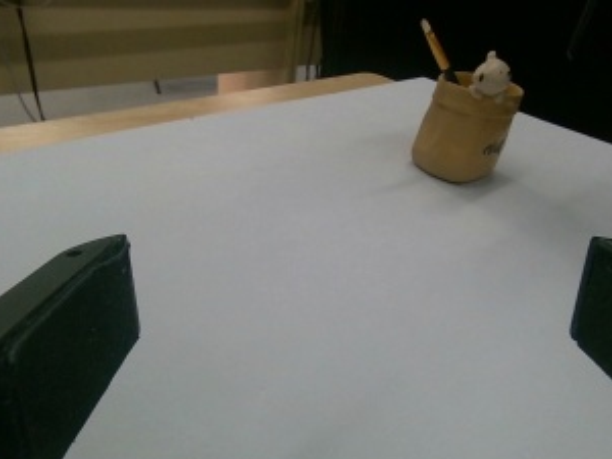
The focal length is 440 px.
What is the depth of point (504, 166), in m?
0.432
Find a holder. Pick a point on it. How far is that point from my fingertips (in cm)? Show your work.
Where the fingertips would meet: pixel (345, 274), depth ≈ 11.4 cm
Holder: pixel (466, 129), depth ≈ 36.1 cm
Ahead = object depth - fingertip depth = 36.1 - 11.4 = 24.7 cm
Right of the fingertips ≈ 11.9 cm
Down from the fingertips ≈ -10.2 cm
Distance = √(ahead² + right² + down²) = √(24.7² + 11.9² + (-10.2)²) = 29.3 cm
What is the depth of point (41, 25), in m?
1.283
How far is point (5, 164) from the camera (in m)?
0.322
